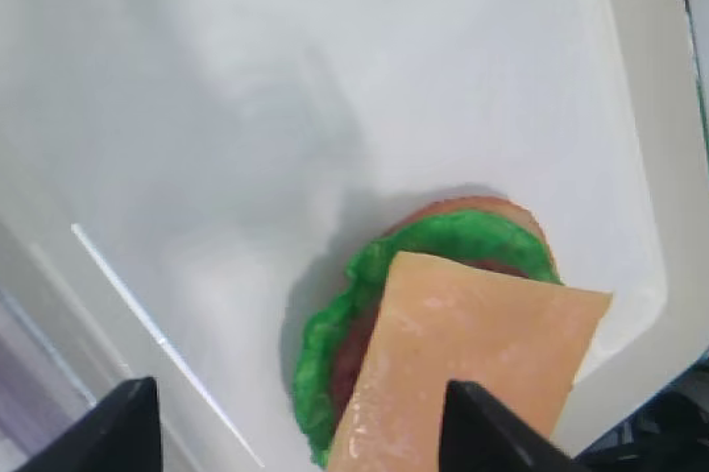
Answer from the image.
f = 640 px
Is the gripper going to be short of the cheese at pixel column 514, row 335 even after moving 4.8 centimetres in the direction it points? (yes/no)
yes

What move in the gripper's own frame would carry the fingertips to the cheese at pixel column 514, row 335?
The gripper should go 7.1 centimetres to the right, 3.1 centimetres down and 8.5 centimetres forward.

